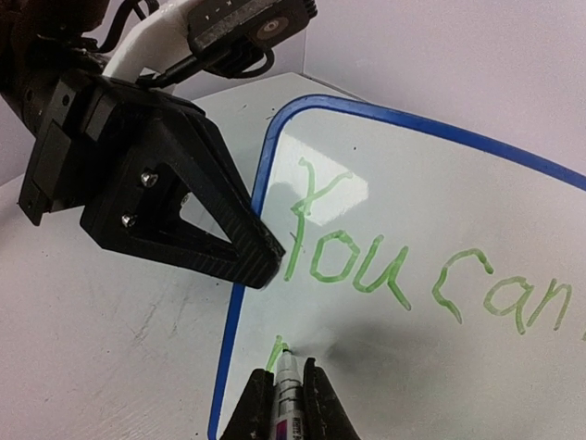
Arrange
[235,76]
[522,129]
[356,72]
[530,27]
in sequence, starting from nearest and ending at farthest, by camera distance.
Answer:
1. [235,76]
2. [530,27]
3. [522,129]
4. [356,72]

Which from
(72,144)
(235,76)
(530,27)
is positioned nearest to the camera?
(72,144)

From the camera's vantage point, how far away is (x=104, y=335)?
22.8 cm

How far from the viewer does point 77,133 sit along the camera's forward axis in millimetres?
93

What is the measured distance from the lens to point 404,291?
0.117m

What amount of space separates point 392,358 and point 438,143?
88mm

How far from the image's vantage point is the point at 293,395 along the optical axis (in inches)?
3.02

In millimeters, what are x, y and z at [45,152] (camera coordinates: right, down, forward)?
(-91, -25, 91)

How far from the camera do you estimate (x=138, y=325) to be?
24.0 cm

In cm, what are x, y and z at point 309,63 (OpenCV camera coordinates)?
(4.0, -36.7, 68.8)

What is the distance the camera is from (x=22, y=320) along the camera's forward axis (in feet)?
0.726

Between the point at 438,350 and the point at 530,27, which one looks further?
the point at 530,27

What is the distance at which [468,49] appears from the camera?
1.360 ft

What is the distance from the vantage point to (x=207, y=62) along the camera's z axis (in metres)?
0.115

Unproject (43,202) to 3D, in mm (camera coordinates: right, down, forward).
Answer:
(-98, -7, 99)

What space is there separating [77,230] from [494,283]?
1.257 feet

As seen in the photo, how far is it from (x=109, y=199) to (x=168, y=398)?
16.6 cm

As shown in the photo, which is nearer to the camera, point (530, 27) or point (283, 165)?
point (283, 165)

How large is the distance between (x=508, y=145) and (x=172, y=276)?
27.5 centimetres

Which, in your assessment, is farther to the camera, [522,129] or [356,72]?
[356,72]

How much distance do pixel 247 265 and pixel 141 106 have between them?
0.074 meters

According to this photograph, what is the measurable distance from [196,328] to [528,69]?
551mm

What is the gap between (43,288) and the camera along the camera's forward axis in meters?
0.250
